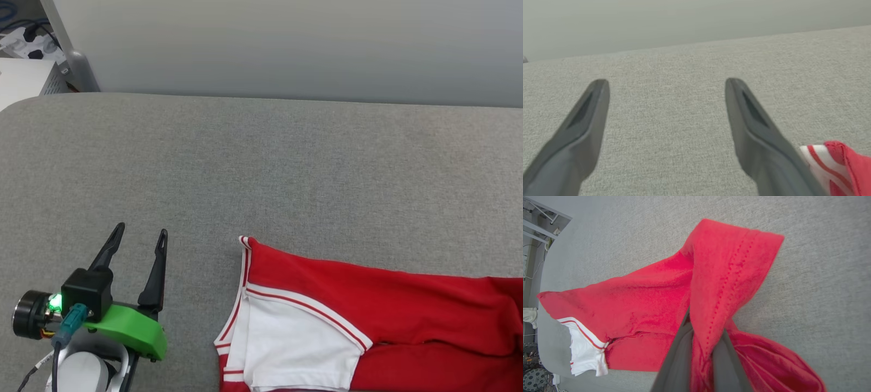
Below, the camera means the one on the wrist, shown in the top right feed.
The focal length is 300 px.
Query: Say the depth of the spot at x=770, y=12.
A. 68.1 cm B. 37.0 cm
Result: A
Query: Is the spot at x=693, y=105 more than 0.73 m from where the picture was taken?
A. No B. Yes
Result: A
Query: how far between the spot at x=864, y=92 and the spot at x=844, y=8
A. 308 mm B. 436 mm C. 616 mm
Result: B
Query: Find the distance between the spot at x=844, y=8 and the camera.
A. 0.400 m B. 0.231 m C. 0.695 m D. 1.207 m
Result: C
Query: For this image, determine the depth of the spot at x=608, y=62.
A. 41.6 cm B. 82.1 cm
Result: A
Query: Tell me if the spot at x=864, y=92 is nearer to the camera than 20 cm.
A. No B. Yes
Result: A
